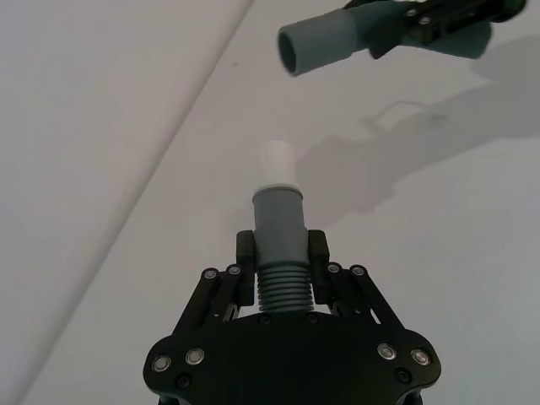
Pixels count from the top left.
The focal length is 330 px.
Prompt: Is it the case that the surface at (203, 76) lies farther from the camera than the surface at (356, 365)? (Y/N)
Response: Y

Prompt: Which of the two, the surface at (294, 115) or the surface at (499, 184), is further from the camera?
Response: surface at (294, 115)

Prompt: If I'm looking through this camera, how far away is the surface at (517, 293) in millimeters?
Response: 225

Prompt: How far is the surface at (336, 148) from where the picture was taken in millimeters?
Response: 346

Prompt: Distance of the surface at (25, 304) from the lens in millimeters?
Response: 319

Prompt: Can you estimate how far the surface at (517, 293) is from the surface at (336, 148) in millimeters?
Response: 198

